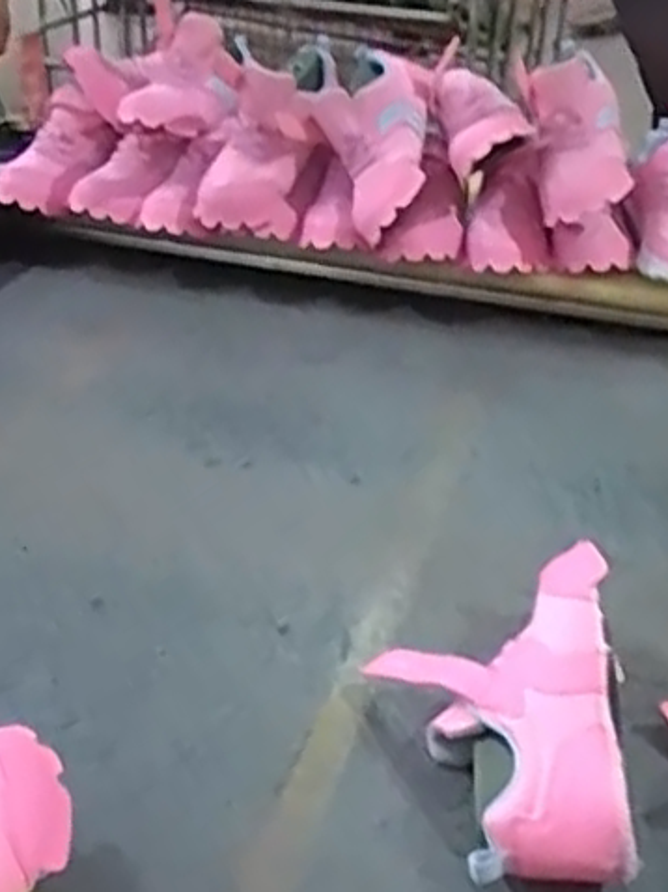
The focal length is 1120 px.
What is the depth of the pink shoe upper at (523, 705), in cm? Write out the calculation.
Edges: (578, 541), (578, 882)
Actual size ~ 19.6 cm
Size in pixels = 882 - 541 = 341 px
Distance from the camera = focal length * actual size / size in pixels = 1120 * 19.6 / 341 = 64.4 cm
